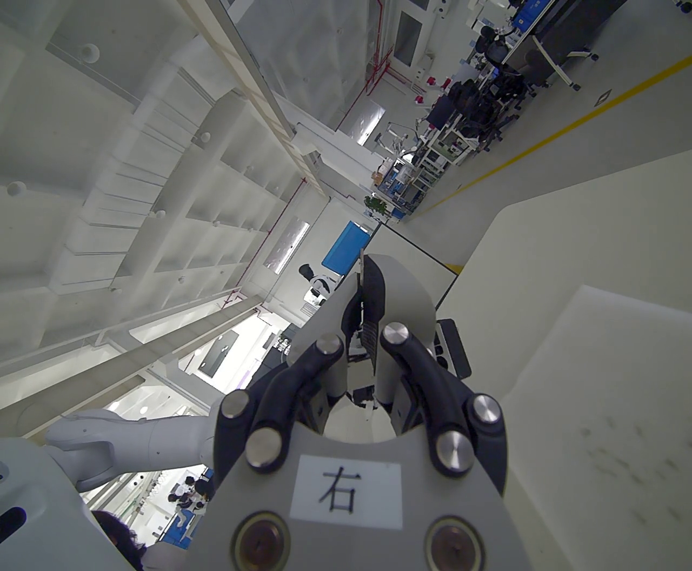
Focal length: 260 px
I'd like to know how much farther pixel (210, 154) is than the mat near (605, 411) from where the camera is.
127.1 inches
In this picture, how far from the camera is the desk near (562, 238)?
14.0 inches
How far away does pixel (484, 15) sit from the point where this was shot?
129.3 inches
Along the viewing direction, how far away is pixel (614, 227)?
11.1 inches
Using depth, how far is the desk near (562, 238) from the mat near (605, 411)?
9.8 inches
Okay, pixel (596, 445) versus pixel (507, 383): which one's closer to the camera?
pixel (596, 445)
